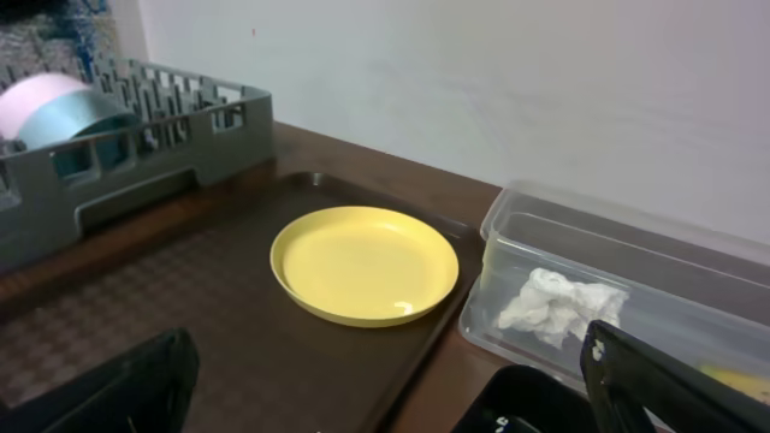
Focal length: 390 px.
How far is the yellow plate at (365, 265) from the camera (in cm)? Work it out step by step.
Actual size ≈ 18.1 cm
Edge pixels: (272, 267), (457, 267)
Size in the image = 457 − 272 = 185 px
Depth = focal length × actual size ÷ size in the image = 390 × 18.1 ÷ 185 = 38.2 cm
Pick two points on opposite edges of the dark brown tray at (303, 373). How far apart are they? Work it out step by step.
Actual size ≈ 35.3 cm
Edge pixels: (48, 300), (460, 304)
Size in the image = √((460 − 48)² + (304 − 300)²) = 412 px
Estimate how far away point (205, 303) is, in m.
0.336
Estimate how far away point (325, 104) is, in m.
0.723
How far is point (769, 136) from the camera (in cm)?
42.9
